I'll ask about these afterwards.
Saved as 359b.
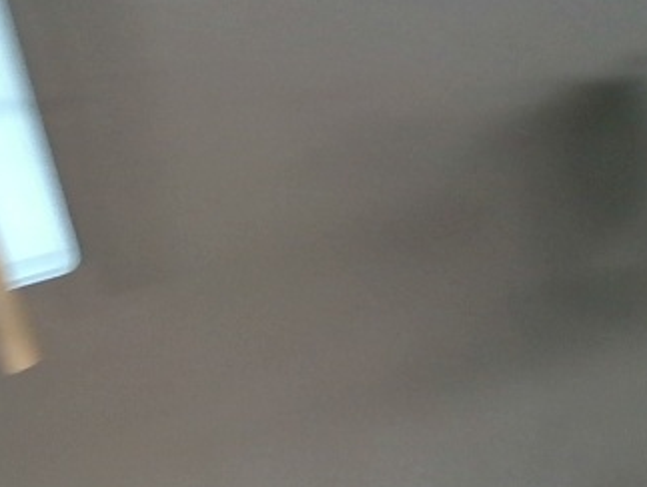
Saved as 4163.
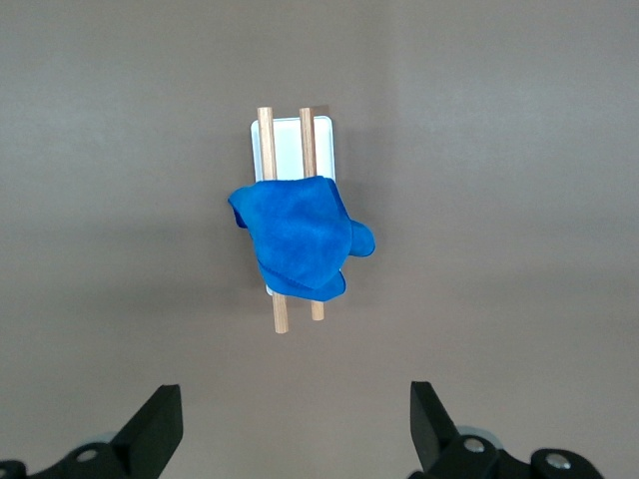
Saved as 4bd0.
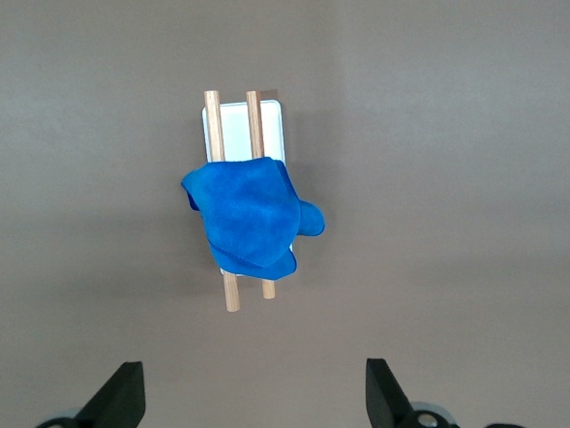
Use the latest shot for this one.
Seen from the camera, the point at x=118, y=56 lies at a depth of 50 centimetres.
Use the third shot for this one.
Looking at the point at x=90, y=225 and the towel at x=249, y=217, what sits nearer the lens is the towel at x=249, y=217.
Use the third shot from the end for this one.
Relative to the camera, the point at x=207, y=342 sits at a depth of 50 centimetres.
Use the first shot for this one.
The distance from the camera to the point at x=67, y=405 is 48 centimetres.
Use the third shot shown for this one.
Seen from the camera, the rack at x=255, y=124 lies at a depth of 41 centimetres.
